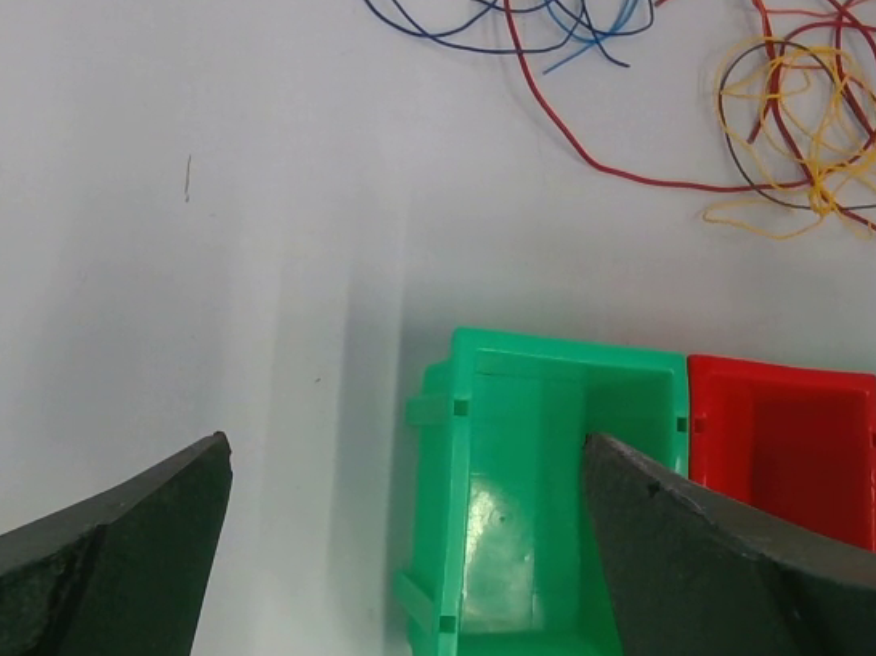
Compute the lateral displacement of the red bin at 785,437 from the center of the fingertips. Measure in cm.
Right 22.5 cm.
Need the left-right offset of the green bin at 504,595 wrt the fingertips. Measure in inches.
Right 2.1 in.
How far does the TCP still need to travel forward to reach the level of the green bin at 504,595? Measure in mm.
40 mm.
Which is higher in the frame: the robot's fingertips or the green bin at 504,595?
The robot's fingertips.
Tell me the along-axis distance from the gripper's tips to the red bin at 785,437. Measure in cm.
12.2 cm.
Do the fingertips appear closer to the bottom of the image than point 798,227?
Yes.
